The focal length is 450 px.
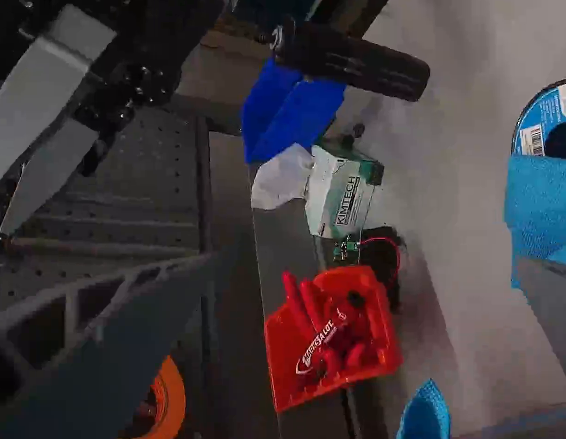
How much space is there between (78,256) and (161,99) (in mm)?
331

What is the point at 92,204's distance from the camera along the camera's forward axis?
0.56m

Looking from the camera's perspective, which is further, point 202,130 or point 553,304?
point 202,130

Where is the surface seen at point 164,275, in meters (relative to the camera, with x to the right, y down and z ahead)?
(-0.024, 0.012, 0.098)

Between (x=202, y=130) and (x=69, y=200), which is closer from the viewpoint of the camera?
(x=69, y=200)

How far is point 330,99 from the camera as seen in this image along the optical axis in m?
0.58

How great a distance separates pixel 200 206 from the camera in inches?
24.85

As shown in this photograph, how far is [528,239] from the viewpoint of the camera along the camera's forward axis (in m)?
0.31

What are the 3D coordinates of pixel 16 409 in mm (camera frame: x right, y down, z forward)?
(-37, 27, 64)

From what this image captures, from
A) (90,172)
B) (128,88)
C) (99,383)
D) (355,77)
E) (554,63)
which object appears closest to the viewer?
(99,383)

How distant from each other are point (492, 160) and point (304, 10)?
575 millimetres

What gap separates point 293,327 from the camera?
52.5cm

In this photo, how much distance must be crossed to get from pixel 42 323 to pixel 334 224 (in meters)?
0.57

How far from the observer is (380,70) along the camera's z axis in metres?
0.52

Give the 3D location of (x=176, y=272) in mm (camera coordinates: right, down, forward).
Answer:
(-23, 12, 101)

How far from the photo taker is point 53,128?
0.18m

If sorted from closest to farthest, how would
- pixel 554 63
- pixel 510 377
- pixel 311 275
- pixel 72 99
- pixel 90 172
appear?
pixel 72 99 → pixel 90 172 → pixel 554 63 → pixel 510 377 → pixel 311 275

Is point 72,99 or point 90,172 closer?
point 72,99

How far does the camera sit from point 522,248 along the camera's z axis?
32.2 cm

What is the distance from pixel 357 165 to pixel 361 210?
0.227 ft

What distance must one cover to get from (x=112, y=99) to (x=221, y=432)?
37.9 centimetres

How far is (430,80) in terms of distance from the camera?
1.777ft

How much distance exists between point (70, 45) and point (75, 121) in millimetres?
117
